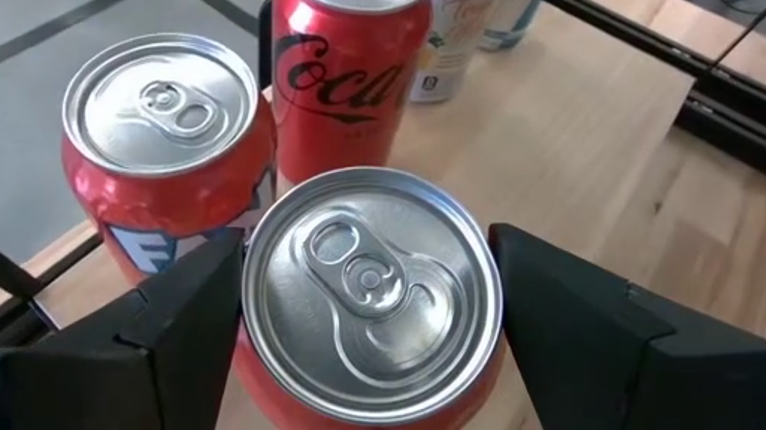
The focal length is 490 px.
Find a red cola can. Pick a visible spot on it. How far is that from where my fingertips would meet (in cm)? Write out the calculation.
Where the fingertips would meet: at (369, 249), depth ≈ 11.0 cm
Red cola can: at (369, 348), depth ≈ 8.7 cm
Ahead = object depth - fingertip depth = 8.7 - 11.0 = -2.3 cm
Right of the fingertips ≈ -0.2 cm
Down from the fingertips ≈ 1.4 cm
Distance = √(ahead² + right² + down²) = √((-2.3)² + (-0.2)² + 1.4²) = 2.7 cm
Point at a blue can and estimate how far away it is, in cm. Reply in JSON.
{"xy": [505, 29], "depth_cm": 32.1}
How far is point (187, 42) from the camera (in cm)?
13.3
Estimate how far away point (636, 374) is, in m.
0.062
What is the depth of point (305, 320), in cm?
8.9
